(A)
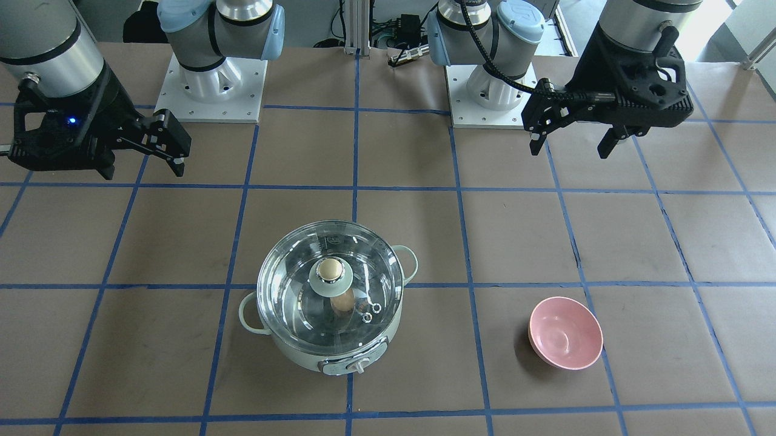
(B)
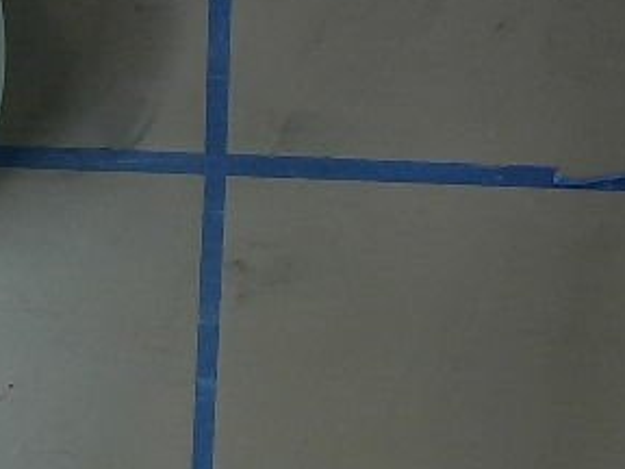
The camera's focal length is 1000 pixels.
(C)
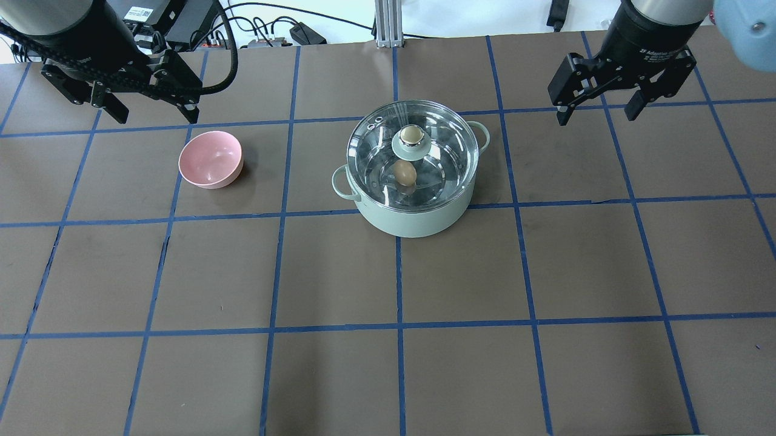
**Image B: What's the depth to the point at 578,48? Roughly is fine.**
45cm.

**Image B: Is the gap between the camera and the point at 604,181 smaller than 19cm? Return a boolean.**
False

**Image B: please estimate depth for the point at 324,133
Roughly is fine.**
45cm.

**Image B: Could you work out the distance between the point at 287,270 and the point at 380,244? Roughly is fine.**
4cm.

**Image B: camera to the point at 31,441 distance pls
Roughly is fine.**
47cm.

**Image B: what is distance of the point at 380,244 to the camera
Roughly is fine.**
47cm.

